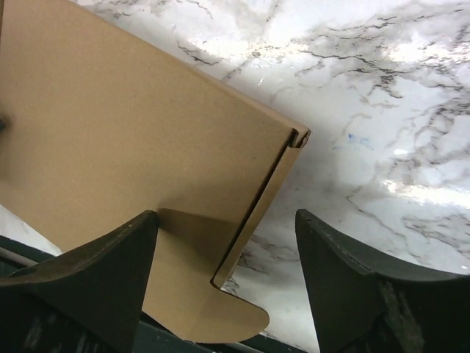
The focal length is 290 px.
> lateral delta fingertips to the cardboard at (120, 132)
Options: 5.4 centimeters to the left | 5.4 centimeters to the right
5.4 centimeters to the left
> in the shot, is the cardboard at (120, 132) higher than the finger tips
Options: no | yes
yes
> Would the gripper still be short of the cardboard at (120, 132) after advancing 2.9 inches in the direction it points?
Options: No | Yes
No
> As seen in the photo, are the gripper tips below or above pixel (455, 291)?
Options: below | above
above
